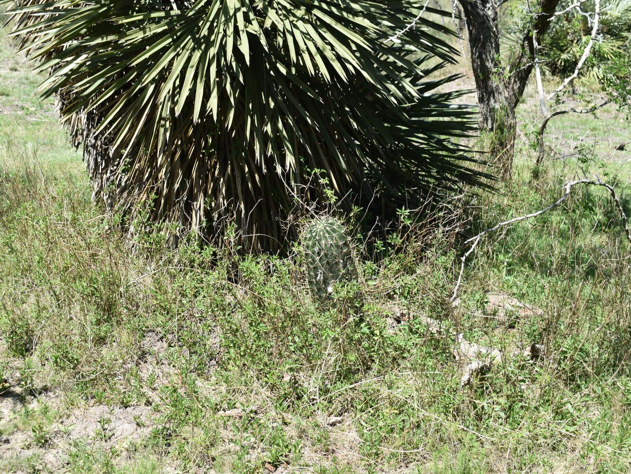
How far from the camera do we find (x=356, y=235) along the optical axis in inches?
174

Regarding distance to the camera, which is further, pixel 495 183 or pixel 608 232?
pixel 495 183

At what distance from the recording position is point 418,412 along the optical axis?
10.2 feet

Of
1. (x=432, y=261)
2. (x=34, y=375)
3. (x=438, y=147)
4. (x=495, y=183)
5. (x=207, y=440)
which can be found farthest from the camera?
(x=495, y=183)

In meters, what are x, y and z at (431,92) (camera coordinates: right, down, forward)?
(2.32, -2.89, 12.41)

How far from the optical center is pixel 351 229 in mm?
4316

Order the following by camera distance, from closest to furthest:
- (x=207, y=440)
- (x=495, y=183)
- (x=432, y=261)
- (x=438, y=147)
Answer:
1. (x=207, y=440)
2. (x=432, y=261)
3. (x=438, y=147)
4. (x=495, y=183)

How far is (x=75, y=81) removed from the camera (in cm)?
468

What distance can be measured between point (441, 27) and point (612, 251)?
6.20 ft

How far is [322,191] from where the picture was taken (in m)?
4.40

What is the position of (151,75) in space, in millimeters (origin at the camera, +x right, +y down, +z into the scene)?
(-1055, -1036, 3997)

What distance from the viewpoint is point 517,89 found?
6944 millimetres

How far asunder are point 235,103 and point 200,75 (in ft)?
1.03

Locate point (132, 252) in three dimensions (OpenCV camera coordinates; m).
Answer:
(-1.36, 0.12, 4.63)

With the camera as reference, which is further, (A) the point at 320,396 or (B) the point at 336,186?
(B) the point at 336,186

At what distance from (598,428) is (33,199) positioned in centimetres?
469

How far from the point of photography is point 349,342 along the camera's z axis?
3.51 metres

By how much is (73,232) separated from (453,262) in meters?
2.77

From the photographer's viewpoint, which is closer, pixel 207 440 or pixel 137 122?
pixel 207 440

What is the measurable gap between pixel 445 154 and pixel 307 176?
1.51 m

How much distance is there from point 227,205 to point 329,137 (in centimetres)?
89

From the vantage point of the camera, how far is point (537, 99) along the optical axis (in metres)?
12.3

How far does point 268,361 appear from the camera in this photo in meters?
3.50
